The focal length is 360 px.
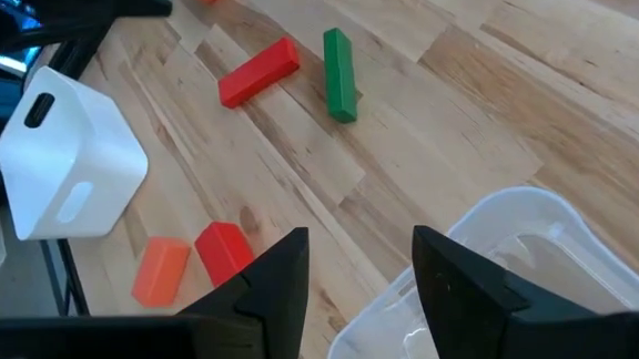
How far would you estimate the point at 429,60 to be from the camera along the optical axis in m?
0.279

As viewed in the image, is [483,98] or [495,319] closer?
[495,319]

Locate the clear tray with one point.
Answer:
(501, 245)

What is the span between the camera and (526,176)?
0.229 m

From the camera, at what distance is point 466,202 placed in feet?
0.805

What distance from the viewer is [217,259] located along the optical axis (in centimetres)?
30.7

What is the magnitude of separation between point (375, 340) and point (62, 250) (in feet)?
1.531

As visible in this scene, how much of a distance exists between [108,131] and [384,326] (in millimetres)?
375

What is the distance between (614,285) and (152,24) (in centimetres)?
57.0

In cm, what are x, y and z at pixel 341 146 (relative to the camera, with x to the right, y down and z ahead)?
(1.9, -2.8, 30.5)

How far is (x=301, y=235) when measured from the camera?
10.0 cm

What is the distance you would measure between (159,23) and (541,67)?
46.7 centimetres

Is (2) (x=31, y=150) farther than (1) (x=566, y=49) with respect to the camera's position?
Yes

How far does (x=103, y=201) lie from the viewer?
16.24 inches

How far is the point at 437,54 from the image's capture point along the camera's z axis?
27.6cm

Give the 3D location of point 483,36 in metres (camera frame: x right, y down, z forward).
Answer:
(0.121, -0.106, 0.260)

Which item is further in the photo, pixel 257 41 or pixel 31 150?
pixel 31 150

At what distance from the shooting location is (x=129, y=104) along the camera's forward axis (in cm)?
49.2
